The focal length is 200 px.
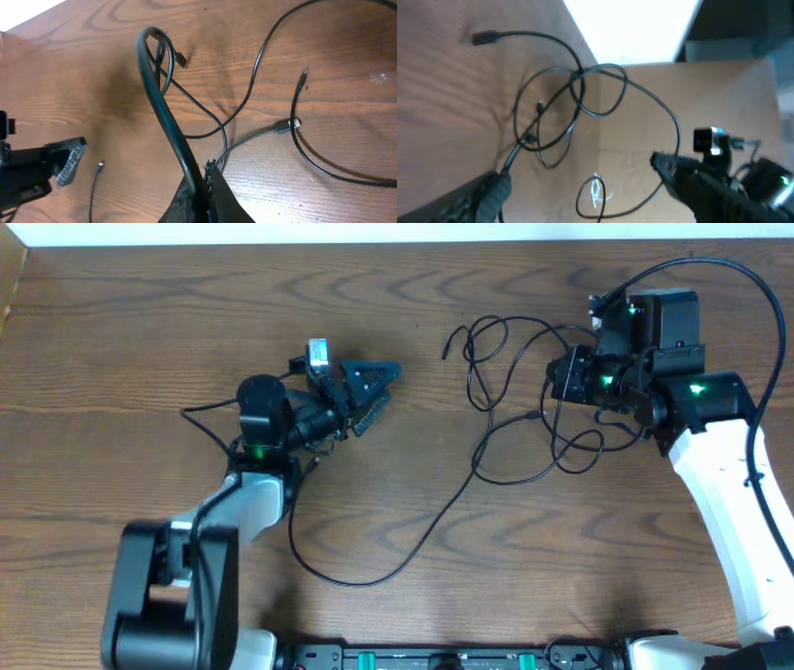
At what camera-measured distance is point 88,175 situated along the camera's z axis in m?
0.454

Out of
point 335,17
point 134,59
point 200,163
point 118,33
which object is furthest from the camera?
point 118,33

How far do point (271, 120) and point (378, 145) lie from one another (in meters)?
0.119

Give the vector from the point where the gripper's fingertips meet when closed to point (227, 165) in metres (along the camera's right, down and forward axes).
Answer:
(0.048, 0.049, 0.212)

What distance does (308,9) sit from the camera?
10.64 inches

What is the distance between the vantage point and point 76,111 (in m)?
0.492

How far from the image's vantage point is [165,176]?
358 millimetres

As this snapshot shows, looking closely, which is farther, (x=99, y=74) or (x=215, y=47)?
(x=99, y=74)

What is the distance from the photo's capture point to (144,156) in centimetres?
38.3

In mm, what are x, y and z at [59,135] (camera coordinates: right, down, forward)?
(-358, 66, 519)

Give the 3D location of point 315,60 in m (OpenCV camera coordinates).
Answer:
(0.156, -0.065, 0.262)

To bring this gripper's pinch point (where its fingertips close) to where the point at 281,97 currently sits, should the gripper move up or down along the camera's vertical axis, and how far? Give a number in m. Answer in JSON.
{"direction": "up", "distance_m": 0.053}

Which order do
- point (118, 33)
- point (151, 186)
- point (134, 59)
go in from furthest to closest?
point (118, 33) → point (134, 59) → point (151, 186)

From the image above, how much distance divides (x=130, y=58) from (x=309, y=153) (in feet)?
1.198

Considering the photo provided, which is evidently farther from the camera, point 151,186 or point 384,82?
point 151,186

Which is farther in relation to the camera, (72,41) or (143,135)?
(72,41)

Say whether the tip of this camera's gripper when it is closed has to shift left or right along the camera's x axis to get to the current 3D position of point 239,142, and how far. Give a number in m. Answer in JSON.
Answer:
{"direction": "right", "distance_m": 0.064}

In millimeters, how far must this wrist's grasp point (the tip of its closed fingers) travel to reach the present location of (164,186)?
287

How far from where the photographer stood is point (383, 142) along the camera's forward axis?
225 millimetres

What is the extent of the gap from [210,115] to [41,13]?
0.648 metres

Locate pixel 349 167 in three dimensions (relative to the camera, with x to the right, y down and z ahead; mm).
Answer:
(182, 68, 238)

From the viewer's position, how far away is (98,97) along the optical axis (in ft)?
1.499

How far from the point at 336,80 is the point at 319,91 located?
0.073ft

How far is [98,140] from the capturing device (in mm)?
447

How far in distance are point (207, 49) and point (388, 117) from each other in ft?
0.832

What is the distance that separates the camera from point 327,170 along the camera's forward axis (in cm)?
24.7

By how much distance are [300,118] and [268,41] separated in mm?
120
